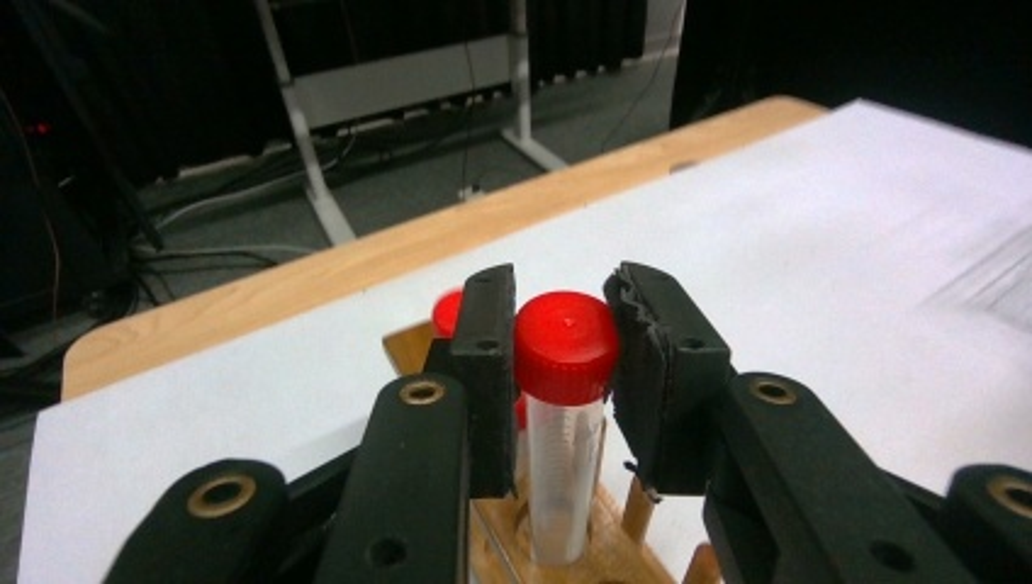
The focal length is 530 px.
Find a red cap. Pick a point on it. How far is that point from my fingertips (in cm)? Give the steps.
Where the fingertips would meet: pixel (561, 328), depth ≈ 11.4 cm
Red cap: pixel (568, 346), depth ≈ 8.9 cm
Ahead = object depth - fingertip depth = 8.9 - 11.4 = -2.5 cm
Right of the fingertips ≈ -0.1 cm
Down from the fingertips ≈ 0.2 cm
Total distance = √(ahead² + right² + down²) = √((-2.5)² + (-0.1)² + 0.2²) = 2.5 cm
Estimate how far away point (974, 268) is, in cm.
37.4
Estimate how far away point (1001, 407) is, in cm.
28.3
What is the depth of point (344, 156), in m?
1.907
